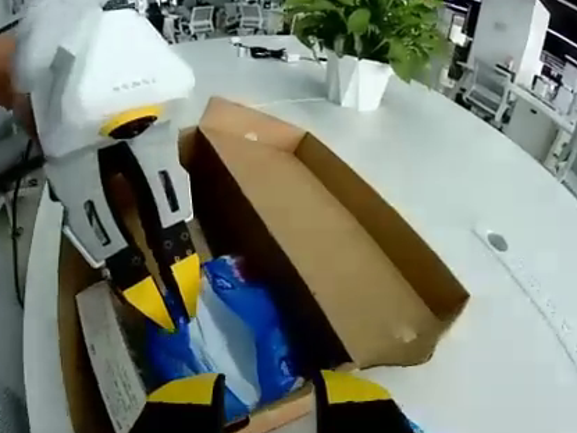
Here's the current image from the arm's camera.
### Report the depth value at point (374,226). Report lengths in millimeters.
around 315 mm

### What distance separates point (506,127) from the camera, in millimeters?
around 2280 mm

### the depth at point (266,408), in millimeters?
around 113 mm

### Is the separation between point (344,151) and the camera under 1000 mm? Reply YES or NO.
YES

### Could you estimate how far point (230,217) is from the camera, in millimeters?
around 266 mm

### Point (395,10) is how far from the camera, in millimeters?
around 475 mm

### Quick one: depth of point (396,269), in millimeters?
around 285 mm

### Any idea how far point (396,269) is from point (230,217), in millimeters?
around 174 mm

